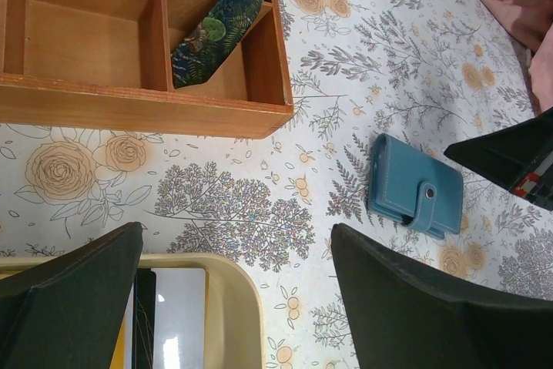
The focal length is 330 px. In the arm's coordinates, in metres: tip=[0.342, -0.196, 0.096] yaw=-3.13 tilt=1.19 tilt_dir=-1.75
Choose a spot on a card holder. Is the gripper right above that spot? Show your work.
Card holder: pixel (416, 183)
Spot straight below the gripper: (183, 247)
Gap right in the image ≈ 0.213 m
Gap up in the image ≈ 0.065 m
Image right, in the arm's axes = (cos(yaw), sin(yaw)) = (cos(-3.13), sin(-3.13)) = (-1.000, -0.012)
Image up, in the arm's axes = (-sin(yaw), cos(yaw)) = (0.012, -1.000)
Move = gap right × image right + gap up × image up = 0.213 × (-1.000, -0.012) + 0.065 × (0.012, -1.000) = (-0.212, -0.068) m
New position = tip + move = (0.342, -0.196) + (-0.212, -0.068) = (0.130, -0.264) m
Distance to move = √((-0.212)² + (-0.068)²) = 0.223 m
Lined up (within 0.02 m)? 0.223 ≥ 0.02, so no
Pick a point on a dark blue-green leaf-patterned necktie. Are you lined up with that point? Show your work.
Dark blue-green leaf-patterned necktie: pixel (200, 53)
Spot straight below the gripper: (183, 247)
Gap right in the image ≈ -0.002 m
Gap up in the image ≈ 0.134 m
Image right, in the arm's axes = (cos(yaw), sin(yaw)) = (cos(-3.13), sin(-3.13)) = (-1.000, -0.012)
Image up, in the arm's axes = (-sin(yaw), cos(yaw)) = (0.012, -1.000)
Move = gap right × image right + gap up × image up = -0.002 × (-1.000, -0.012) + 0.134 × (0.012, -1.000) = (0.004, -0.134) m
New position = tip + move = (0.342, -0.196) + (0.004, -0.134) = (0.346, -0.330) m
Distance to move = √(0.004² + (-0.134)²) = 0.134 m
Lined up (within 0.02 m)? 0.134 ≥ 0.02, so no
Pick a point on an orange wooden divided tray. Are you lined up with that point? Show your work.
Orange wooden divided tray: pixel (57, 62)
Spot straight below the gripper: (183, 247)
Gap right in the image ≈ -0.093 m
Gap up in the image ≈ 0.115 m
Image right, in the arm's axes = (cos(yaw), sin(yaw)) = (cos(-3.13), sin(-3.13)) = (-1.000, -0.012)
Image up, in the arm's axes = (-sin(yaw), cos(yaw)) = (0.012, -1.000)
Move = gap right × image right + gap up × image up = -0.093 × (-1.000, -0.012) + 0.115 × (0.012, -1.000) = (0.094, -0.114) m
New position = tip + move = (0.342, -0.196) + (0.094, -0.114) = (0.436, -0.310) m
Distance to move = √(0.094² + (-0.114)²) = 0.148 m
Lined up (within 0.02 m)? 0.148 ≥ 0.02, so no
